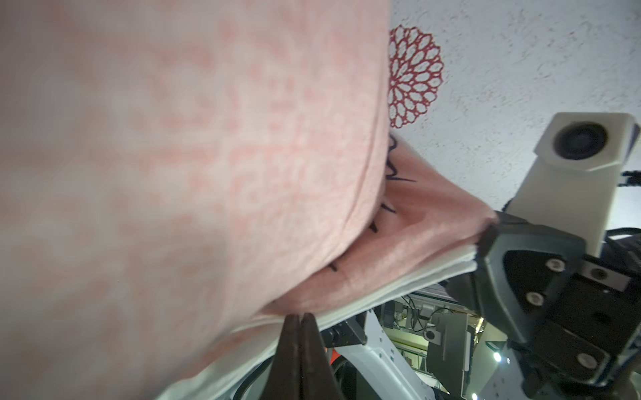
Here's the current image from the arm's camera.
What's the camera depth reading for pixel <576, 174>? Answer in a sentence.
It's about 0.143m away.
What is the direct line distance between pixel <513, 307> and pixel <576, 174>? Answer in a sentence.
The distance is about 0.093m.
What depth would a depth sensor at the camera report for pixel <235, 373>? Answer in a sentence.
It's about 0.102m away.
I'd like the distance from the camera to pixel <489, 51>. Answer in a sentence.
The camera is 0.361m from pixel <489, 51>.
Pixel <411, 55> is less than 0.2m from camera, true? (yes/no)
No
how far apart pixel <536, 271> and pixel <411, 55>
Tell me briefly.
Close to 0.389m.
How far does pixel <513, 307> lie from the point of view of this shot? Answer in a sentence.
The camera is 0.124m from pixel <513, 307>.
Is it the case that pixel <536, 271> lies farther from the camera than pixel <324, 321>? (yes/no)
Yes
